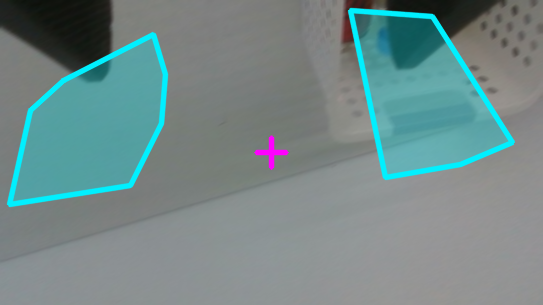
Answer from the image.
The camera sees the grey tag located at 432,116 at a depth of 39.8cm.
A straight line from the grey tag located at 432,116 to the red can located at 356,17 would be 12.0cm long.
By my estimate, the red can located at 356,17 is 44.5cm from the camera.
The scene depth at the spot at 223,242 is 57.4cm.
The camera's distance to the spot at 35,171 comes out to 54.7cm.
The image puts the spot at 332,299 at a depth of 50.2cm.
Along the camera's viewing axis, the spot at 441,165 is 59.7cm out.
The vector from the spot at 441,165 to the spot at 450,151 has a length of 2.6cm.
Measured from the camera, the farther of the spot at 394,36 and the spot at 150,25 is the spot at 150,25.
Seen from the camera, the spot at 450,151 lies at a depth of 61.0cm.
